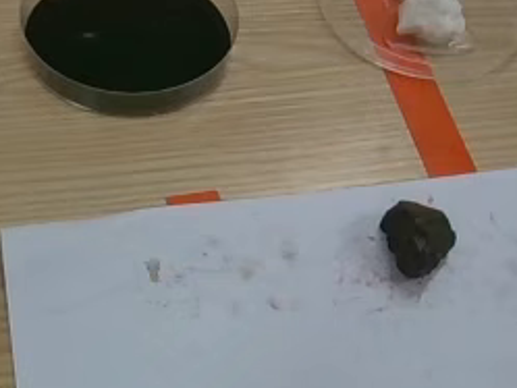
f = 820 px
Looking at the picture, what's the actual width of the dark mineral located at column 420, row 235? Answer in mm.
Roughly 23 mm.

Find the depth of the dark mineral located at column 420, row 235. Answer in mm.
I'd estimate 276 mm.

